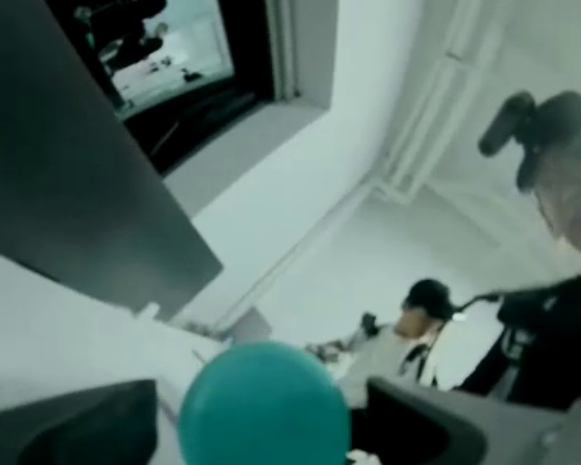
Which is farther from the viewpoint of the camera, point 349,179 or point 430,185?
point 430,185

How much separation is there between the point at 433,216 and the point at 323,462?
2620 mm

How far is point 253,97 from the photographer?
0.928 metres

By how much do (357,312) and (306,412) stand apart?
1883mm

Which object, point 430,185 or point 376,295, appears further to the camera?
point 430,185

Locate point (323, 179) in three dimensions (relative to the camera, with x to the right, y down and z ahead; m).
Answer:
(0.196, -0.315, 1.383)

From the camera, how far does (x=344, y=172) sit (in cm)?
160.5

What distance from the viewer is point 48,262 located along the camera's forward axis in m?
0.226

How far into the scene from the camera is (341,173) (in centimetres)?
156.8

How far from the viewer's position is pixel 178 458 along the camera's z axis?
0.189m

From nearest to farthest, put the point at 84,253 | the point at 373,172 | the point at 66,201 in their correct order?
the point at 66,201
the point at 84,253
the point at 373,172

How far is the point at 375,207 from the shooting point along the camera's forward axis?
229.1 centimetres

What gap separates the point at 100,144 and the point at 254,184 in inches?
24.93

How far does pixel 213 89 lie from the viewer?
0.955 m

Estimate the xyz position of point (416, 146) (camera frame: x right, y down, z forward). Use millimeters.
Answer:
(1001, -701, 1734)

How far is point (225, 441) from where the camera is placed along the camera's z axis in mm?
67

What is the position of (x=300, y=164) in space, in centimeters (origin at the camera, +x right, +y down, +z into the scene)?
(4.7, -30.6, 103.8)

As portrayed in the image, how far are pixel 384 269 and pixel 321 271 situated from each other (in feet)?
1.828

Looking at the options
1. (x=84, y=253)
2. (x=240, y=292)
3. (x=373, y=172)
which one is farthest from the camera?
(x=373, y=172)

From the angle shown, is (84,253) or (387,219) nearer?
(84,253)

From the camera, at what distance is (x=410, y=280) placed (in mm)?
1906

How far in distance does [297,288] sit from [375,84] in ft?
5.004

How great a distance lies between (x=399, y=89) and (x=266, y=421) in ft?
6.375
